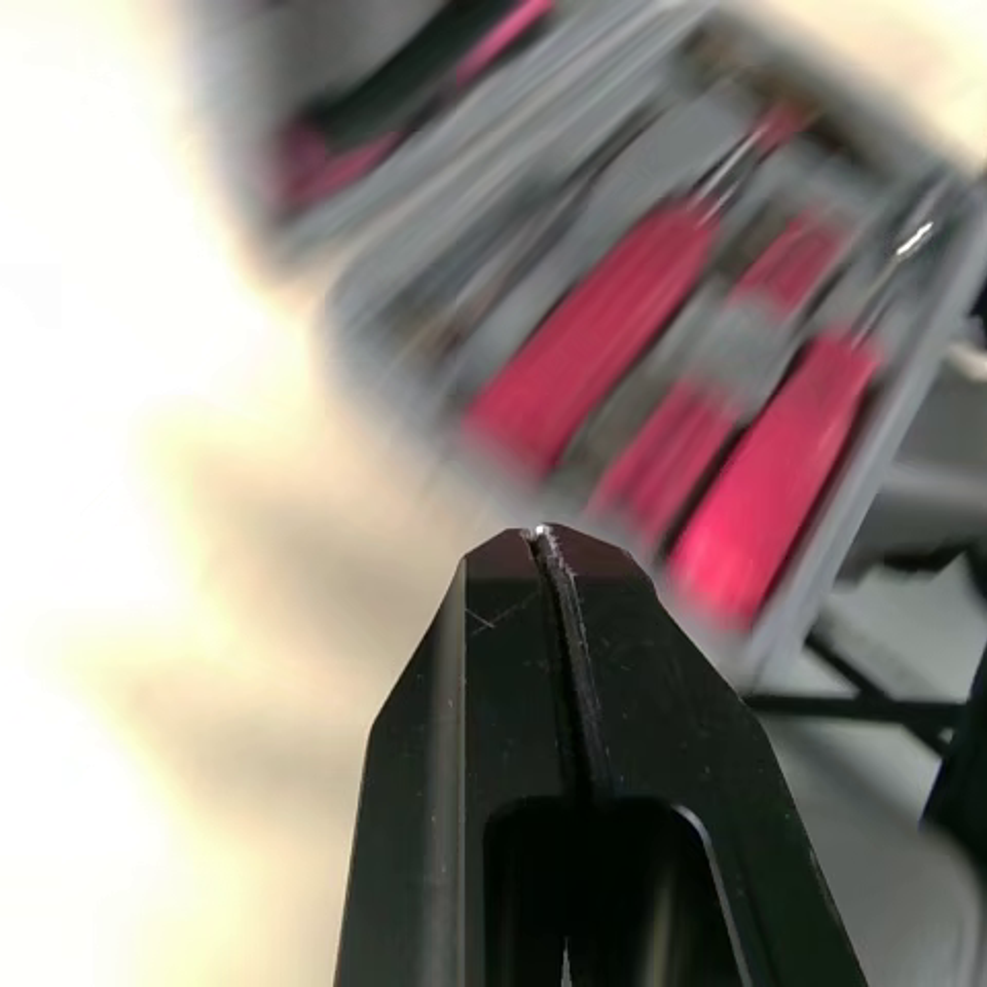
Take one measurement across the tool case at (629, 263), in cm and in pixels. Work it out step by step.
True size ≈ 14.6 cm
Edges: (410, 110), (895, 449)
Size in pixels = √((895 − 410)² + (449 − 110)²) = 592 px
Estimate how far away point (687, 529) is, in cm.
16.9
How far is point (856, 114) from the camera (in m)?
0.254
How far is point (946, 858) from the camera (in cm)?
23.0
